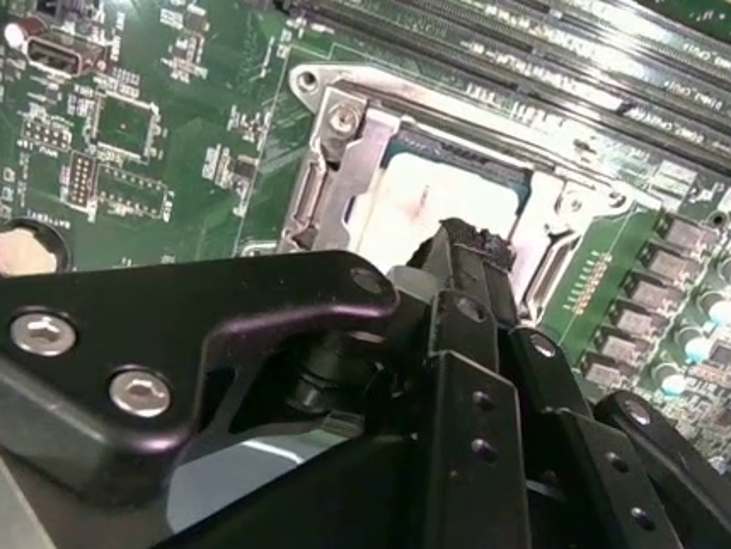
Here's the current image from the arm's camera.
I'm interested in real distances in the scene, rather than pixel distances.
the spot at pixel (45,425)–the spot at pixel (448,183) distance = 13.9 centimetres
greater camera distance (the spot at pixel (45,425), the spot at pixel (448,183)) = The spot at pixel (448,183)
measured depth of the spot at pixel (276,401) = 10.3 centimetres
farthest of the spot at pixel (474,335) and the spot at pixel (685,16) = The spot at pixel (685,16)
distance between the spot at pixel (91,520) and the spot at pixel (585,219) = 16.0 centimetres
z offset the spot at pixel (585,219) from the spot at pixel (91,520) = 12.6 centimetres
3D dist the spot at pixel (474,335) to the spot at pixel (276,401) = 3.4 centimetres
